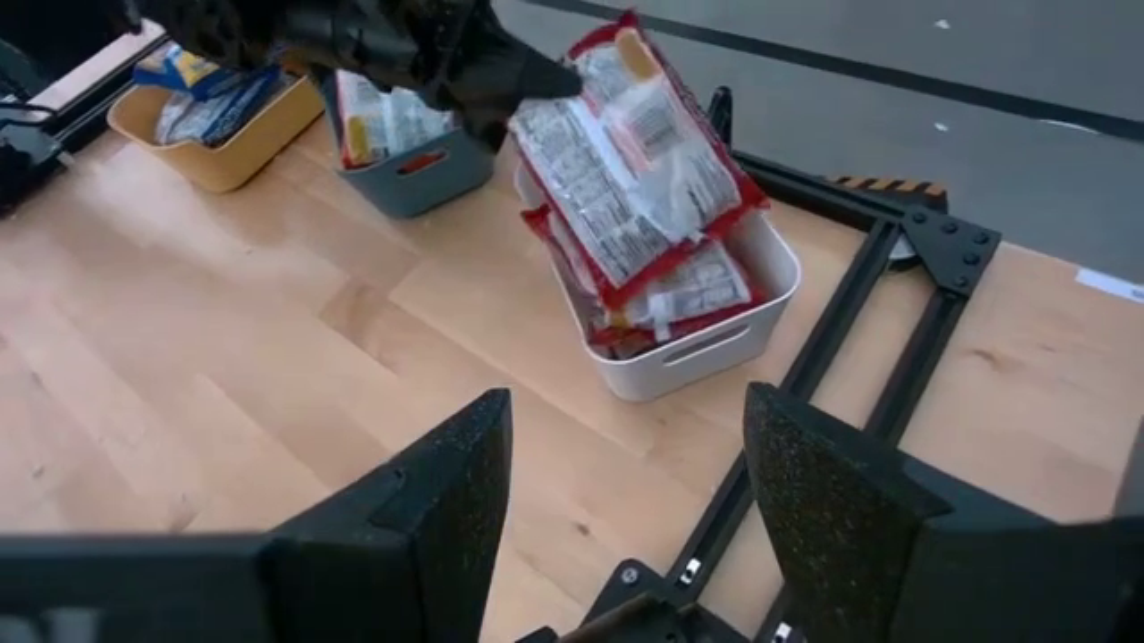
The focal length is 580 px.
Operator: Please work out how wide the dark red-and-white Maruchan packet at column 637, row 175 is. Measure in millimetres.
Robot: 102 mm
